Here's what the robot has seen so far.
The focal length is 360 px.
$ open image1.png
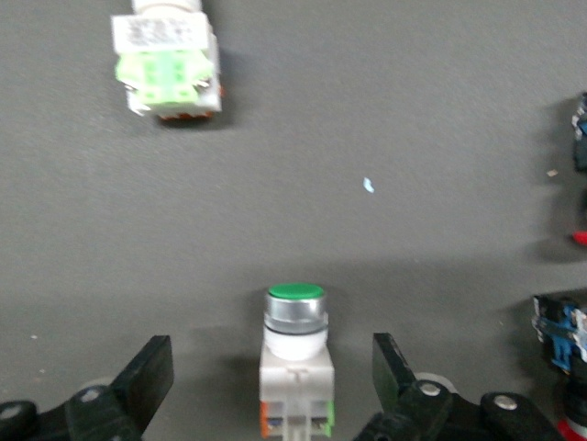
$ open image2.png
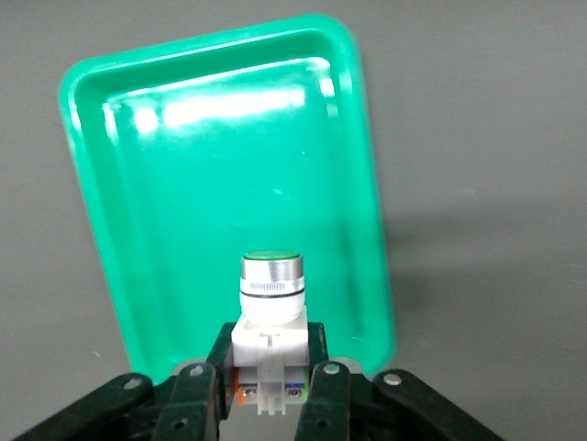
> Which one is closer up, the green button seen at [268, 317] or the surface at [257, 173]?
The green button seen at [268, 317].
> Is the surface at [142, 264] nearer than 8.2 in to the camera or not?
No.
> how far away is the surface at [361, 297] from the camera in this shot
13.9 in.
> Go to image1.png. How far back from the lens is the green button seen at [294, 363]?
5.9 in.
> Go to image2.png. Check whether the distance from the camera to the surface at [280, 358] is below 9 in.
Yes.
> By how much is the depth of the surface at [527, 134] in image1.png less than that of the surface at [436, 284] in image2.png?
7.0 in.
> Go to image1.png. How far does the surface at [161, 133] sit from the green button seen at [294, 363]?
4.9 in.
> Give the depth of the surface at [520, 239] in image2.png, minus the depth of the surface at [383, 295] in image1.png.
6.4 in.
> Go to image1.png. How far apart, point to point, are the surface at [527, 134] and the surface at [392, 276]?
4.0 in.
